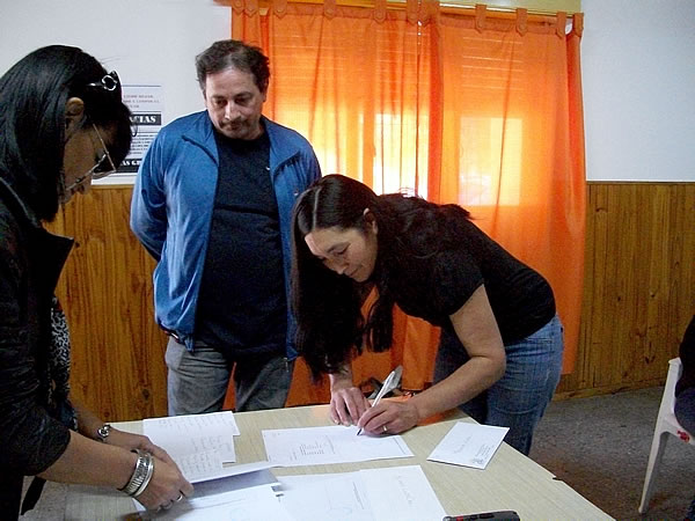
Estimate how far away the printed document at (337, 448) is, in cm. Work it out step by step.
Edges: (265, 450), (404, 441)
Physical span: about 28.2 cm
Span in the image = sqrt((404 - 265)^2 + (450 - 441)^2) = 139 px
Focal length: about 640 px
Depth = focal length * physical span / span in the image = 640 * 28.2 / 139 = 129.8 cm
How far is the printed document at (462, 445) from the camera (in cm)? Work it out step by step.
Edges: (427, 459), (508, 428)
Physical span: about 17.4 cm
Span in the image = sqrt((508 - 427)^2 + (459 - 428)^2) = 87 px
Depth = focal length * physical span / span in the image = 640 * 17.4 / 87 = 128.0 cm
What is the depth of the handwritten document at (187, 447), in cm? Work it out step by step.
Edges: (142, 433), (239, 433)
Physical span: about 19.7 cm
Span in the image = 239 - 142 = 97 px
Depth = focal length * physical span / span in the image = 640 * 19.7 / 97 = 130.0 cm
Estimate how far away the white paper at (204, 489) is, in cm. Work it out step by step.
Edges: (133, 501), (269, 471)
Physical span: about 23.9 cm
Span in the image = sqrt((269 - 133)^2 + (501 - 471)^2) = 139 px
Depth = focal length * physical span / span in the image = 640 * 23.9 / 139 = 110.0 cm
